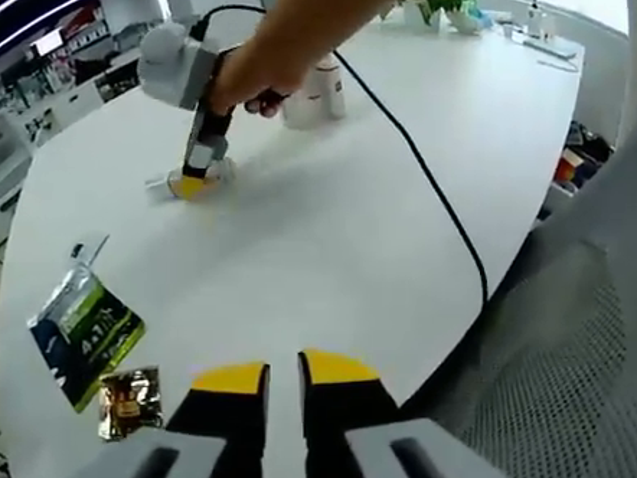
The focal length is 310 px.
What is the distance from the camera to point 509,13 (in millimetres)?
1026

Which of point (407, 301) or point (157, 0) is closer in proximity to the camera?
point (407, 301)

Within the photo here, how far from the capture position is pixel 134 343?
0.728 feet

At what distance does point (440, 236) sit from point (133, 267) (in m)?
0.31

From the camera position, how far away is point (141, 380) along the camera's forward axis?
0.648ft

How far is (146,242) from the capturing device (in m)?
0.30

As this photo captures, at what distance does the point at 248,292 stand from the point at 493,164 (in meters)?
0.32

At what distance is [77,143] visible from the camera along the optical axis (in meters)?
0.59

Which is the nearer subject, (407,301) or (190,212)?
(407,301)

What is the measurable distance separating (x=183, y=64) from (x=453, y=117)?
1.250ft

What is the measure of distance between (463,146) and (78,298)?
501 mm

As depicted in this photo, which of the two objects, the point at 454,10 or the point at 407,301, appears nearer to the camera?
the point at 407,301

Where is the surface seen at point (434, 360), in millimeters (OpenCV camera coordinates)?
(84, 87, 195)

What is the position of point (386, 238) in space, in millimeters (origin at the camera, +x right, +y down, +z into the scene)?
(63, 0, 273)

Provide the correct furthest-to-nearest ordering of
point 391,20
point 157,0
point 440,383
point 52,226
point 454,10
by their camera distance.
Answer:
1. point 157,0
2. point 391,20
3. point 454,10
4. point 52,226
5. point 440,383

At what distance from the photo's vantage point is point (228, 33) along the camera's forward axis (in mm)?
2393

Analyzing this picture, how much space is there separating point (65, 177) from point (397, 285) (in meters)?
0.65

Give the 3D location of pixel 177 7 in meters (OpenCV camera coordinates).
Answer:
(-1.323, -2.255, 2.093)

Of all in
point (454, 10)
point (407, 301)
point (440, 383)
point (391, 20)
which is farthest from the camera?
point (391, 20)

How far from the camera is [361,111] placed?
1.455 ft

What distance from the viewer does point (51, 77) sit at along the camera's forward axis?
1.74 metres

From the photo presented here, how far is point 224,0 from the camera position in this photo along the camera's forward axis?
2.14 meters

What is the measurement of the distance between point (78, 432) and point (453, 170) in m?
0.47
